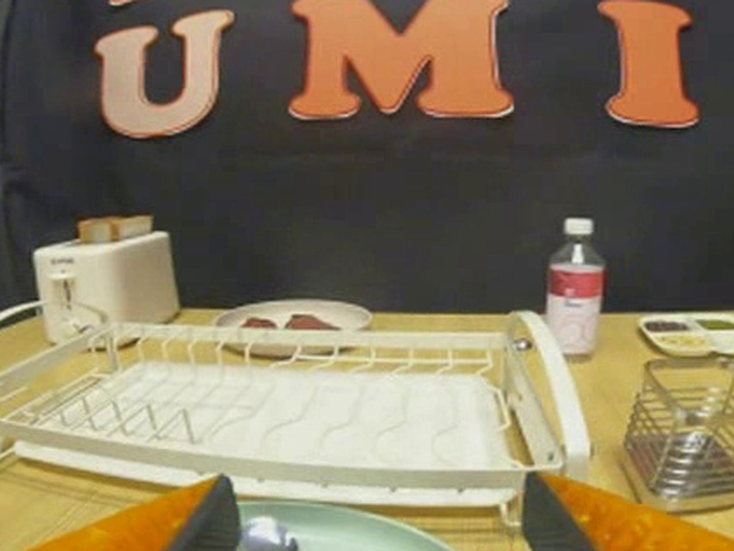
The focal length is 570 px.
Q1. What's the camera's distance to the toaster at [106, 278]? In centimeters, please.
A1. 61.9 centimeters

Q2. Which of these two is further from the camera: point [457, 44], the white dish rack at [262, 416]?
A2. point [457, 44]

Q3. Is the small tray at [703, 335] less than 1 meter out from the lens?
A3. yes

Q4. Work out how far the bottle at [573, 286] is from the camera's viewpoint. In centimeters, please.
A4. 57.1 centimeters

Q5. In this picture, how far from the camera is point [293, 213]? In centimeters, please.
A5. 88.8 centimeters

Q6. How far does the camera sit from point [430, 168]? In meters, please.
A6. 0.840 meters

